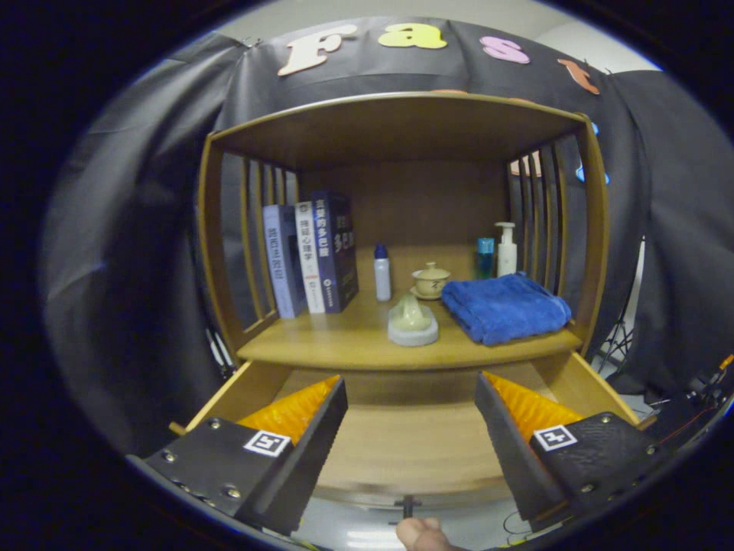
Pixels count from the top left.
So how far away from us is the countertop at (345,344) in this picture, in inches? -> Its depth is about 14.2 inches.
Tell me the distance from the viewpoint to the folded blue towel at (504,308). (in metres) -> Around 0.310 metres.
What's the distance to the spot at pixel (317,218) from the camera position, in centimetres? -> 46.1 centimetres or so.
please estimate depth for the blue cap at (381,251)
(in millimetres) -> About 531 millimetres.
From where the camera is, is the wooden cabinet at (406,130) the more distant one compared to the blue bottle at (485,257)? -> no
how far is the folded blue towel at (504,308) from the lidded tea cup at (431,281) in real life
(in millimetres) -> approx 199 millimetres
